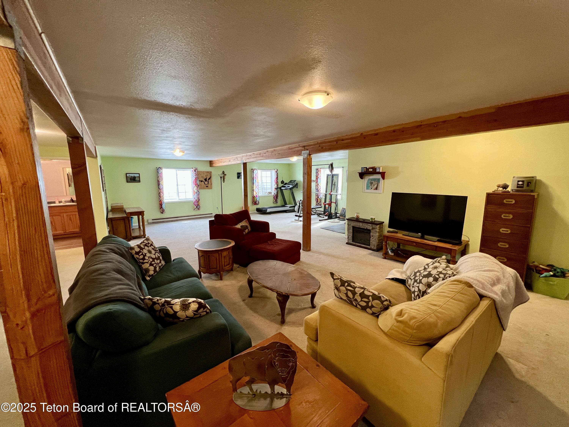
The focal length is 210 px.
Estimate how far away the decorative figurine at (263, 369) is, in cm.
102.9
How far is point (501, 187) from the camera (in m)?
3.320
